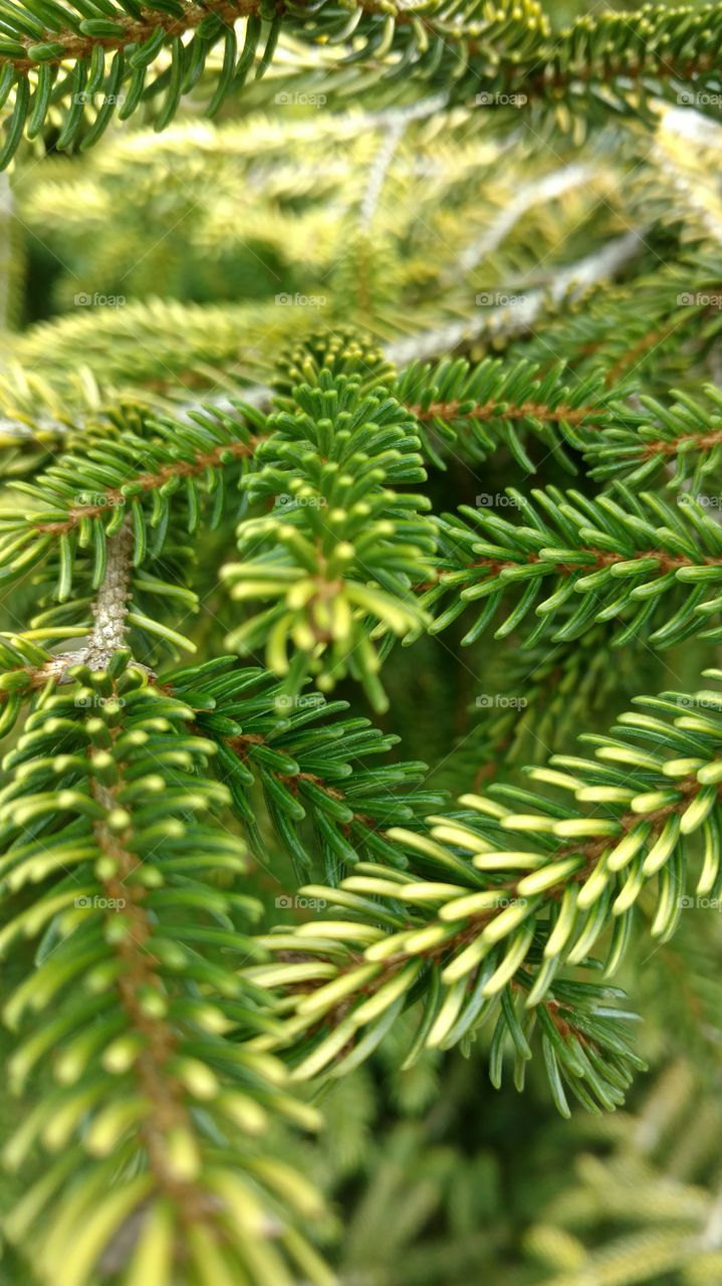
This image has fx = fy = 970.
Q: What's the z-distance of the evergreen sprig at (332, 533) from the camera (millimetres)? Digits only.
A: 132
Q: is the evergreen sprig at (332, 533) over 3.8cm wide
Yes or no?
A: no
